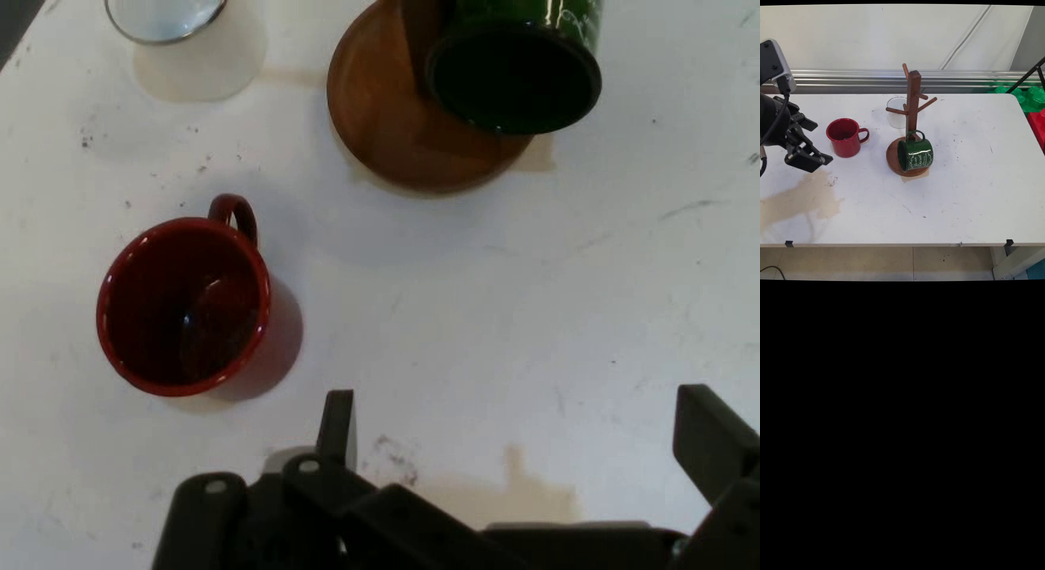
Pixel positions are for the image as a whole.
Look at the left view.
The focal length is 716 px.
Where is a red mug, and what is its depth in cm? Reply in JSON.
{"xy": [184, 307], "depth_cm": 48.0}
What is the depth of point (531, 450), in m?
0.423
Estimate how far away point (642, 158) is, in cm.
45.9
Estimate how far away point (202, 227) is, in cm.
39.8
